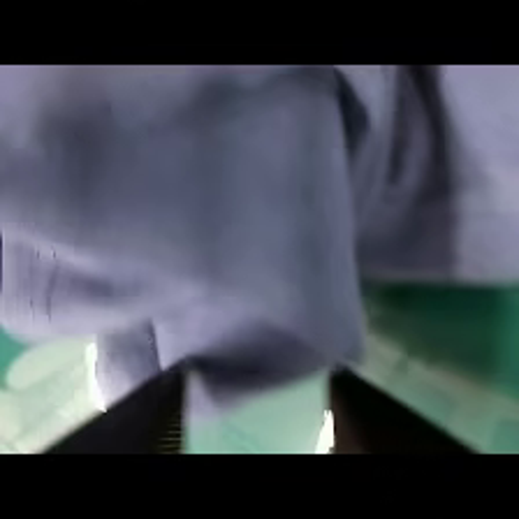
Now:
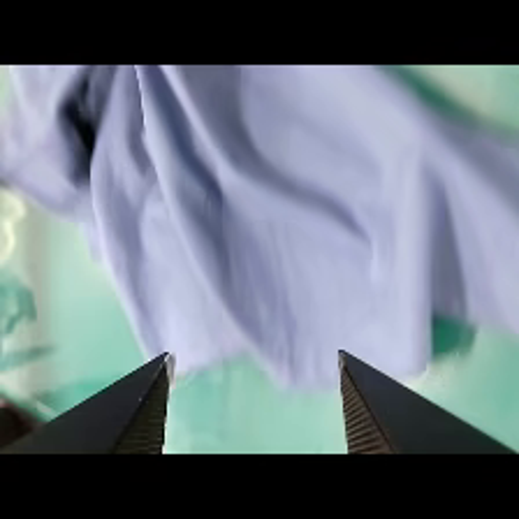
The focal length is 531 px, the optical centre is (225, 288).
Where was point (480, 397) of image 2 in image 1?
out of view
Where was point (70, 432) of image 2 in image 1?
on the gripper
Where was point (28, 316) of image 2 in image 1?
out of view
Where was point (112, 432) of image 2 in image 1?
on the gripper
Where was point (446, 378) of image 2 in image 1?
out of view
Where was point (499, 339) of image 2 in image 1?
out of view
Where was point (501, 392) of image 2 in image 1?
out of view
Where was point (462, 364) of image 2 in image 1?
out of view
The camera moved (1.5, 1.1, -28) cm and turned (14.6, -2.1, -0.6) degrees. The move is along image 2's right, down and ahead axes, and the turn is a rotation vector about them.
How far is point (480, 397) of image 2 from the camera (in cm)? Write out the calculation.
Match in image 1: out of view, so can't triangulate
Depth ≈ 32.2 cm
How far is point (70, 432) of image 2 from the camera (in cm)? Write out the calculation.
Match in image 1: it moves with the camera, so can't triangulate
Depth ≈ 11.2 cm
